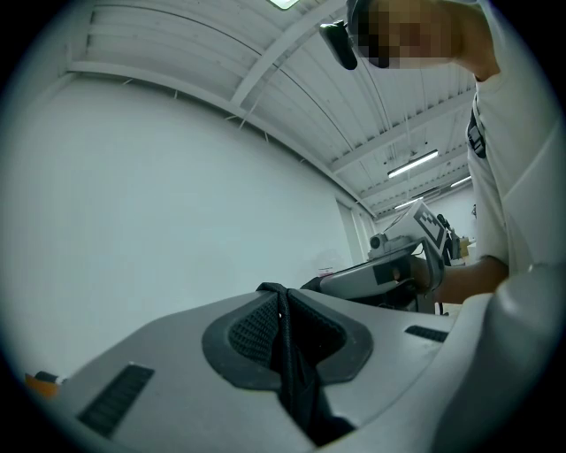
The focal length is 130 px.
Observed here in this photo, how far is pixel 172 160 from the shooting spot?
0.73 metres

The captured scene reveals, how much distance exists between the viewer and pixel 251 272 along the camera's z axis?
0.90 meters

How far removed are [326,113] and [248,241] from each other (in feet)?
6.32

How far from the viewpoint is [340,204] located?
11.231 ft

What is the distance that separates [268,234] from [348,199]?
10.302ft

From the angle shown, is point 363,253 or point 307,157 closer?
point 307,157

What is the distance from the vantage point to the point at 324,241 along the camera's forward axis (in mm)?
1745

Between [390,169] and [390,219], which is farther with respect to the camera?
[390,219]

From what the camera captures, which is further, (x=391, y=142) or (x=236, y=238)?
(x=391, y=142)

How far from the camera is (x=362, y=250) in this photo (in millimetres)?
3643

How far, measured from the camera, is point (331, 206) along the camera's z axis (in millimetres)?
2375

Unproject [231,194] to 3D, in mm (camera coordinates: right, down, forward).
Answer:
(-410, -244, 1003)

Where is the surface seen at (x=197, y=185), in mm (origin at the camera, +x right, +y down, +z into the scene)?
(-603, -280, 830)

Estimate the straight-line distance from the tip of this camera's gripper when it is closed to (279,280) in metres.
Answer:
1.01

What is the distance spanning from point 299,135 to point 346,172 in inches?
63.36

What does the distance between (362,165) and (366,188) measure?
4.546ft

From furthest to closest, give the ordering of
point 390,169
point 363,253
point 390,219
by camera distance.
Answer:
point 390,219
point 363,253
point 390,169

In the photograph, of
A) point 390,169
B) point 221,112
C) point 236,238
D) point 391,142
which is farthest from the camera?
point 390,169

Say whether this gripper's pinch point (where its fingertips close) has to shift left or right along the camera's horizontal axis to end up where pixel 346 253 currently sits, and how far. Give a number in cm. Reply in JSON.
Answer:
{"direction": "right", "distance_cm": 108.7}

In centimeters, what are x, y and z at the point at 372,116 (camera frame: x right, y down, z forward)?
(135.9, -165.5, 146.9)

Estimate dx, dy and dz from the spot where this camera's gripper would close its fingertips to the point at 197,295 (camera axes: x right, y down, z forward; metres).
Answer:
(-0.480, 0.333, 0.506)

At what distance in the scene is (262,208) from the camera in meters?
1.18

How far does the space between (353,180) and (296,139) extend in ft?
6.91

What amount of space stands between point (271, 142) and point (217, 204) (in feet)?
4.43

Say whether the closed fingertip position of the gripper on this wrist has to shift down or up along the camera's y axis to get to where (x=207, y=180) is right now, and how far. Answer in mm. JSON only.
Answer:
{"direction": "up", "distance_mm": 390}

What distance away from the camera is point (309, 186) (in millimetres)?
2034

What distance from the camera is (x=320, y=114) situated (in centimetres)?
148.8
